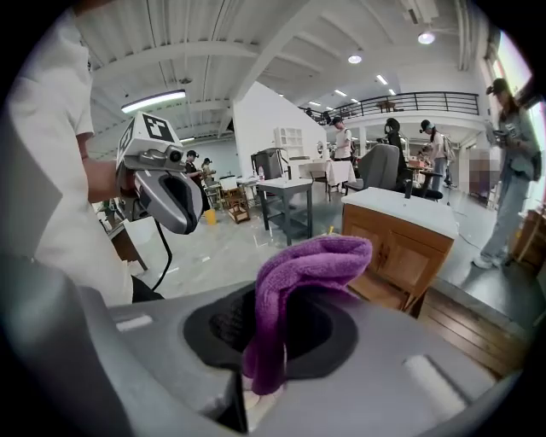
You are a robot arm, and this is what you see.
> Pick the nearer of pixel (266, 259) and pixel (316, 181).
pixel (266, 259)
> Tell me the distance from the viewpoint to pixel (209, 116). Report lengths in feet.
11
> what's the real distance pixel (165, 148) to pixel (316, 181)
Report lengths in feet.
9
